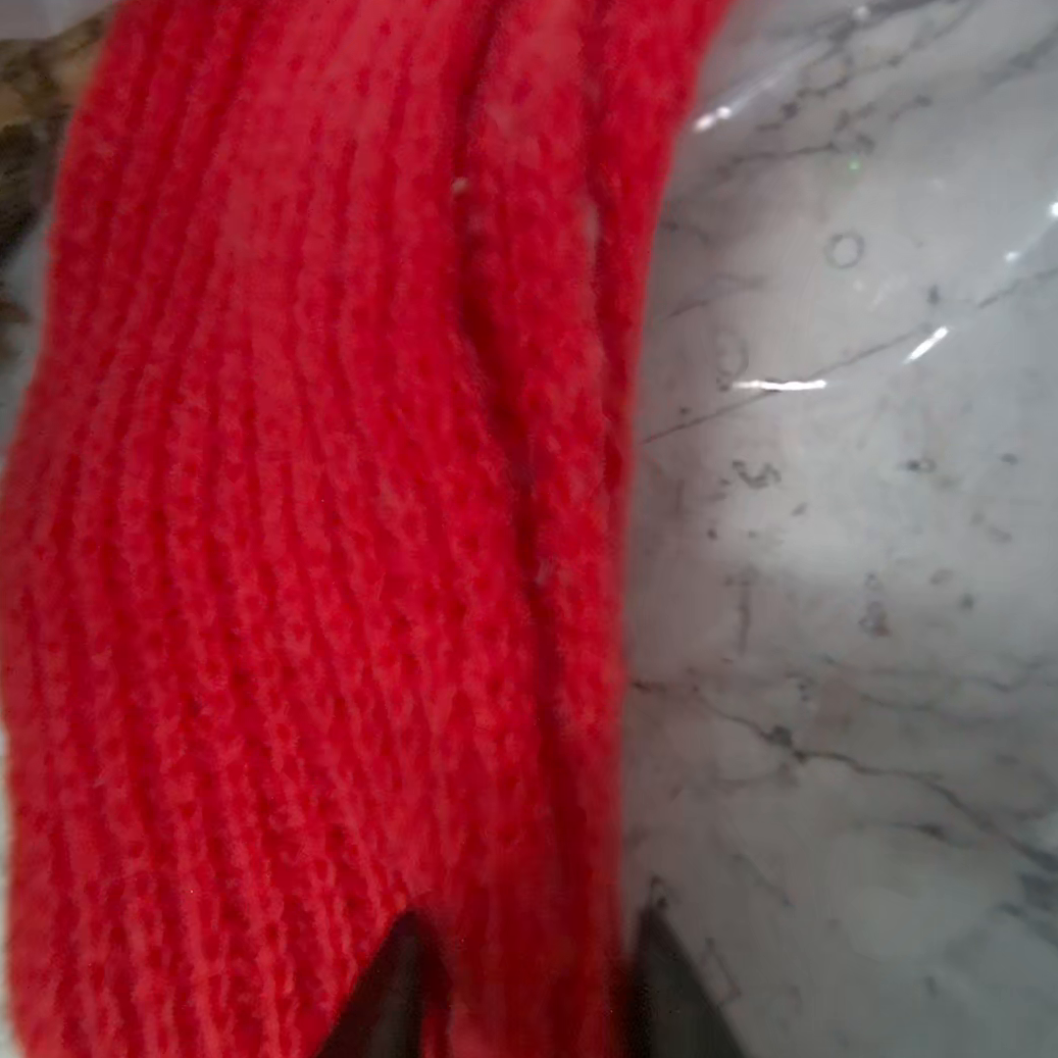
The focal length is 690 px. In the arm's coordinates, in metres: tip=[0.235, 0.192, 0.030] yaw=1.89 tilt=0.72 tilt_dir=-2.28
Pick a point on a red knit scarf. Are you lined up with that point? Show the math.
Red knit scarf: pixel (263, 608)
Going straight down, the gripper lands at: (539, 966)
Gap right in the picture ≈ -0.045 m
Gap up in the picture ≈ 0.048 m
Picture right, in the arm's axes = (cos(yaw), sin(yaw)) = (cos(1.89), sin(1.89)) = (-0.314, 0.949)
Picture up, in the arm's axes = (-sin(yaw), cos(yaw)) = (-0.949, -0.314)
Move = gap right · picture right + gap up · picture up = -0.045 · (-0.314, 0.949) + 0.048 · (-0.949, -0.314) = (-0.031, -0.058) m
Goal = tip + move = (0.235, 0.192) + (-0.031, -0.058) = (0.204, 0.134) m
Length of the move = √((-0.031)² + (-0.058)²) = 0.066 m
Lined up (within 0.02 m)? 0.066 ≥ 0.02, so no
